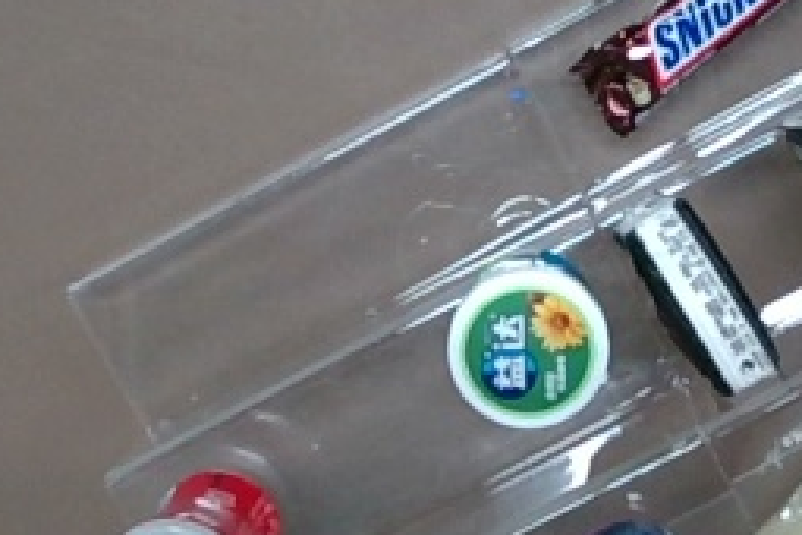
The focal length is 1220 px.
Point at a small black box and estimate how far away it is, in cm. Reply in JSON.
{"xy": [693, 287], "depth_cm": 43.5}
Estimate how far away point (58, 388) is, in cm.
58.3
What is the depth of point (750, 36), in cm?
55.8
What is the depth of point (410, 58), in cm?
56.9
